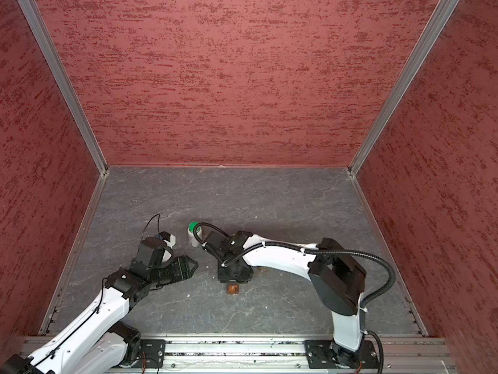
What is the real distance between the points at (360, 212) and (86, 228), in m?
1.120
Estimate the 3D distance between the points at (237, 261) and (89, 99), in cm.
83.4
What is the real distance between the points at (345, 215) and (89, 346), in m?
0.978
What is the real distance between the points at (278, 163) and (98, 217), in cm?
84.1
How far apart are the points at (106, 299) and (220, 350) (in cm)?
41.6
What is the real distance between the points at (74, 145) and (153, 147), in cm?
31.2
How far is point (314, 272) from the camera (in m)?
0.487
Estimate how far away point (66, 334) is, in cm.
46.6
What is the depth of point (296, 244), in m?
0.565
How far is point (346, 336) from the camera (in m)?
0.615
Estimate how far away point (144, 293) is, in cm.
61.3
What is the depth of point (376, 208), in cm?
111.4
